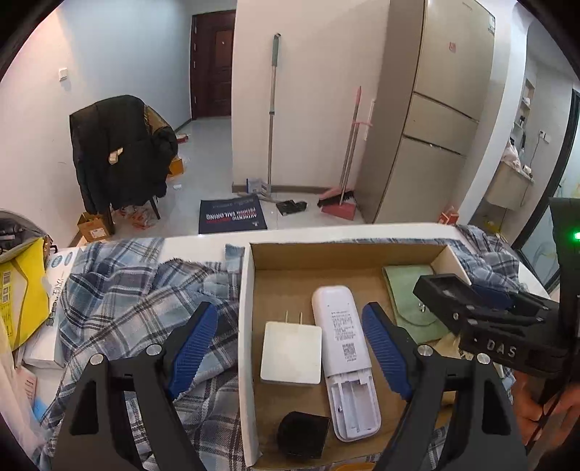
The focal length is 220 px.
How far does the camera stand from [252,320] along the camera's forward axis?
0.185m

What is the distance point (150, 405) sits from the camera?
45 millimetres

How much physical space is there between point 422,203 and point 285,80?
1.156 meters

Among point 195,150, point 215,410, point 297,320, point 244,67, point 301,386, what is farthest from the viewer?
point 195,150

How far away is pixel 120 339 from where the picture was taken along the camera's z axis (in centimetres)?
13.9

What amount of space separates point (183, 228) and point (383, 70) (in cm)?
164.7

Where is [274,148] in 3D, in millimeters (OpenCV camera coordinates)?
(-101, -658, 1416)

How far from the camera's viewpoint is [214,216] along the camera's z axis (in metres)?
1.416

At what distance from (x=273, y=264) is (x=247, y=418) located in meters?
0.145

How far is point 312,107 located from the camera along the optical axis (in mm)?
1228

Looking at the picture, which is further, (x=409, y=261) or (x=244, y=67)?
(x=244, y=67)

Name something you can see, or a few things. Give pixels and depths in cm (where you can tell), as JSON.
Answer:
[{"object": "yellow bag", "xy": [22, 290]}, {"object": "white charger", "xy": [291, 357], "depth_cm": 14.9}, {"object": "green pouch", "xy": [410, 290]}, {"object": "white remote", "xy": [344, 348], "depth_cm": 16.2}, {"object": "small black block", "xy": [303, 433], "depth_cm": 9.6}, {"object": "open cardboard box", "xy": [344, 255], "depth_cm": 22.1}]

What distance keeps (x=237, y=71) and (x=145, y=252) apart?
1.344 m

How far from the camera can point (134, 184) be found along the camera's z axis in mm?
955

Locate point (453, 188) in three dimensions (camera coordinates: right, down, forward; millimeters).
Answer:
(1082, -371, 1147)

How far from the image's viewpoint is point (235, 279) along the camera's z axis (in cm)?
20.9

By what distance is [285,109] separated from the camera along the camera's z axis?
1.235 m

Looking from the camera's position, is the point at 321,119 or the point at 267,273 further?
the point at 321,119
